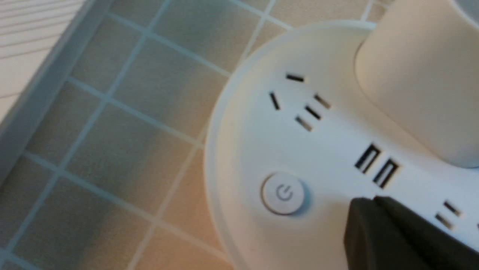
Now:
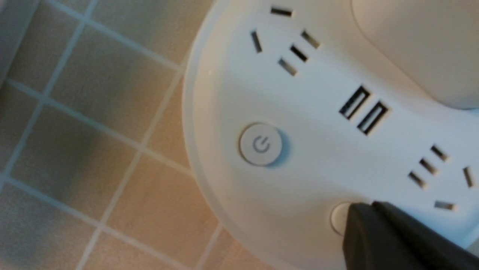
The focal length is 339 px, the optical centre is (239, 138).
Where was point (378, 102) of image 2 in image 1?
[389, 159]
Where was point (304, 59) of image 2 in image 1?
[318, 117]
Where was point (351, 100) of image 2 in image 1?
[364, 156]
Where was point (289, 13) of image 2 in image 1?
[301, 79]
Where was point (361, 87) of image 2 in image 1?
[372, 145]
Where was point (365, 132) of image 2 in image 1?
[380, 186]
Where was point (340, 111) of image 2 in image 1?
[355, 165]
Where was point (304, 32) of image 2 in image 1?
[316, 95]
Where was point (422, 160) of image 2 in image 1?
[437, 215]
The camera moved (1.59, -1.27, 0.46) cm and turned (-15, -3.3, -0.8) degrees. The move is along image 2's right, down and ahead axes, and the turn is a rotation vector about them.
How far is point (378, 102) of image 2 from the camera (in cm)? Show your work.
Same point in image 1: (389, 159)
Lens distortion: small
Corrected for the turn = (389, 159) rotated by (15, 3.3, 0.8) degrees = (416, 71)
Parallax in x = 416 - 378 = 38 px
Pixels from centre = 416 - 239 = 177 px
Depth = (focal length * move right - pixels from centre * move ahead) / parallax = (339 * 1.59 - 177 * 0.46) / 38 = (539.01 - 81.42) / 38 = 457.59 / 38 = 12.0 cm
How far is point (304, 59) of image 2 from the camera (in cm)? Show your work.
Same point in image 1: (318, 117)
Lens distortion: small
Corrected for the turn = (318, 117) rotated by (15, 3.3, 0.8) degrees = (345, 25)
Parallax in x = 345 - 304 = 41 px
Pixels from centre = 345 - 239 = 106 px
Depth = (focal length * move right - pixels from centre * move ahead) / parallax = (339 * 1.59 - 106 * 0.46) / 41 = (539.01 - 48.76) / 41 = 490.25 / 41 = 12.0 cm
